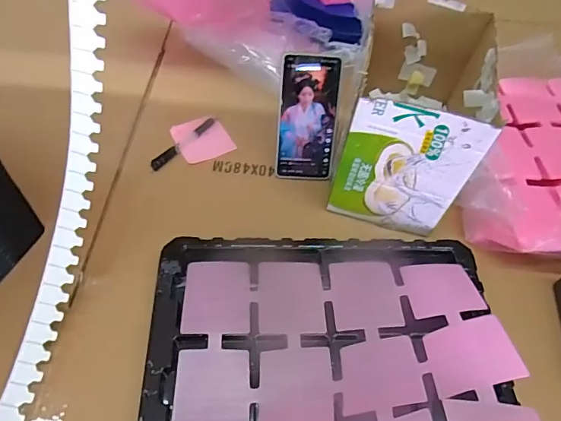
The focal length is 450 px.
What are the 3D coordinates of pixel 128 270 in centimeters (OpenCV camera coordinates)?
(-17.9, 7.1, 52.6)

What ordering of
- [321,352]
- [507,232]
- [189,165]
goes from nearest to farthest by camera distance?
[321,352]
[507,232]
[189,165]

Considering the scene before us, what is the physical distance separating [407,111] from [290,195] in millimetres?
217

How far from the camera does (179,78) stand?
0.731 metres

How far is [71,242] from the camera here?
1.532 feet

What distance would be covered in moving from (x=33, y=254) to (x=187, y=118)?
282mm

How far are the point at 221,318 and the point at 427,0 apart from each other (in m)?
0.433

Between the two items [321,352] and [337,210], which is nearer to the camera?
[321,352]

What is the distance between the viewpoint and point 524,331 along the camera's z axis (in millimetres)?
582

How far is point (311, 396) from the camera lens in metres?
0.428

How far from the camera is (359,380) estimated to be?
16.71 inches

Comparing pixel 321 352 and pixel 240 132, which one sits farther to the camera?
pixel 240 132

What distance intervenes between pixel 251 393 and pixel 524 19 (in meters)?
0.952

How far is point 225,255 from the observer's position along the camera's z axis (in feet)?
1.730

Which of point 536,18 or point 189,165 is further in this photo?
point 536,18

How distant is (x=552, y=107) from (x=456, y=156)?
0.327 m

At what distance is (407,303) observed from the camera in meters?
0.482

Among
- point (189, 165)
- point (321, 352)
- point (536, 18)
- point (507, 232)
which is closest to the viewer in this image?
point (321, 352)

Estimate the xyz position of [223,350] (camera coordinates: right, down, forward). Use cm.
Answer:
(-5.9, 14.5, 46.3)

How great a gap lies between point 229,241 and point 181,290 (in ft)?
0.263

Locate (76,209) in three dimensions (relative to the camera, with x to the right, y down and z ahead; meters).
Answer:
(-0.209, -0.001, 0.459)

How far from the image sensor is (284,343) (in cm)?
46.9

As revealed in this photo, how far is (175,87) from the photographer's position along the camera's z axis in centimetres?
71.6
